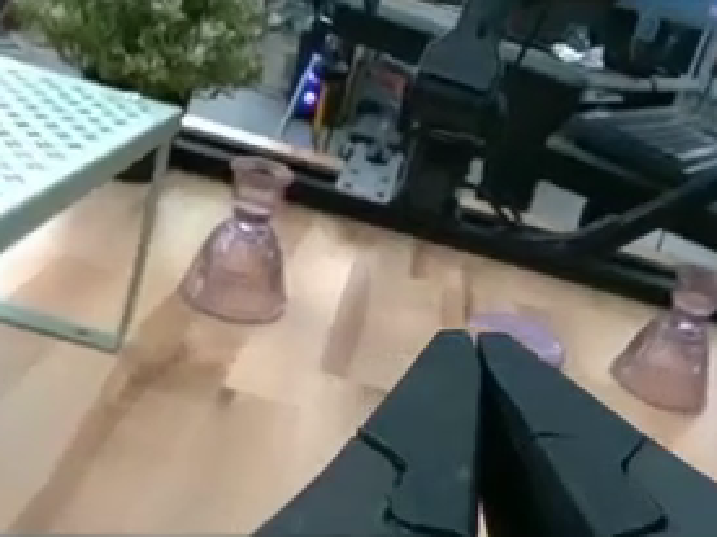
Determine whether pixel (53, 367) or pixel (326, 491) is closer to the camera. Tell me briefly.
Pixel (326, 491), I think.
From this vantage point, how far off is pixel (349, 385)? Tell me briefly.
Somewhere near 47.3 centimetres.
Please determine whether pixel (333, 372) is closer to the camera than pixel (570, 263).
Yes.
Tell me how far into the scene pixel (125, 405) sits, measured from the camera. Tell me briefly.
Approximately 40.5 centimetres.
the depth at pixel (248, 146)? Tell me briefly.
Around 72.3 centimetres.
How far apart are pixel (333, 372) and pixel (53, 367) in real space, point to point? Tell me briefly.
Estimated: 14.8 centimetres.
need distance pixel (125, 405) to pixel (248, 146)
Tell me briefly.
36.1 centimetres
